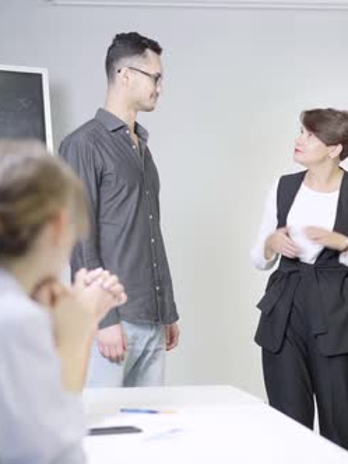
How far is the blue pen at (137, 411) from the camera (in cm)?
223.6
